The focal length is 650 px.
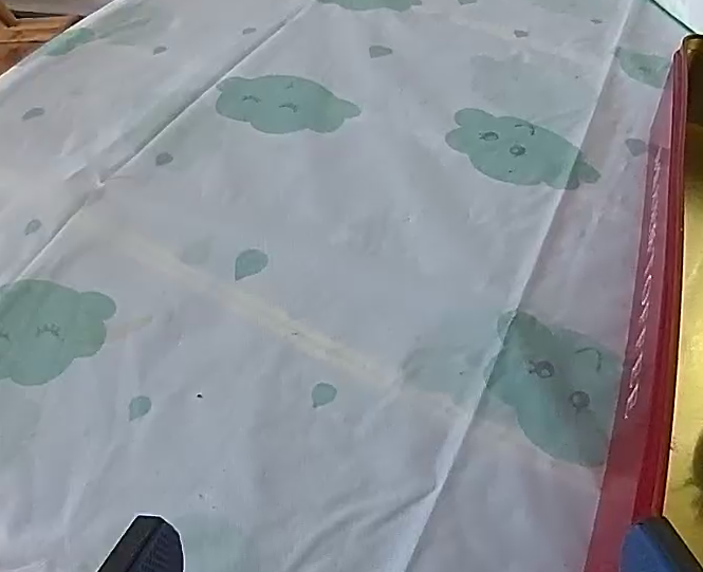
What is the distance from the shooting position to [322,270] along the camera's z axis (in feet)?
0.726

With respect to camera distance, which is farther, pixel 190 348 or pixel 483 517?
pixel 190 348

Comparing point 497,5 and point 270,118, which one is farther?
point 497,5

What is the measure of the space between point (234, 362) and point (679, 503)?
0.139m

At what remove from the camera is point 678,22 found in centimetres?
35.0

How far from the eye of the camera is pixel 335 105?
0.286m

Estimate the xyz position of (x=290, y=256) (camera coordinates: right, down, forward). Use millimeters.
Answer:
(-21, -10, 226)

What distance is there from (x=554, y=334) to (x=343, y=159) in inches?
4.41

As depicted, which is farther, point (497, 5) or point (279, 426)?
point (497, 5)

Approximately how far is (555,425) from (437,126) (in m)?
0.146

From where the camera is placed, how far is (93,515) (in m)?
0.167

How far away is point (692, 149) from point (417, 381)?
0.174m

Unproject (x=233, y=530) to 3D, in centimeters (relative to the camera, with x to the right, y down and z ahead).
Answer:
(-3.2, 6.4, 16.3)

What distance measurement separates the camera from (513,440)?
17.6cm

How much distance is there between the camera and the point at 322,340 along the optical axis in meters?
0.202

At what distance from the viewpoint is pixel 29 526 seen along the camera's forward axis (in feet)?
0.542

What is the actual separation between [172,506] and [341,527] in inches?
1.87

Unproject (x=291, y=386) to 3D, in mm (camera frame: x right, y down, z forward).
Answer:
(-18, 30, 192)

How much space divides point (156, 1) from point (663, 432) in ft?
1.263

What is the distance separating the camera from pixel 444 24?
335 mm

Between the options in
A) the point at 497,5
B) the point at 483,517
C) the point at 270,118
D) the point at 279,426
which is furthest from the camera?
the point at 497,5

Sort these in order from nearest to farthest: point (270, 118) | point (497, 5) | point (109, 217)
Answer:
point (109, 217) → point (270, 118) → point (497, 5)

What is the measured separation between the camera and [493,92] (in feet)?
0.948
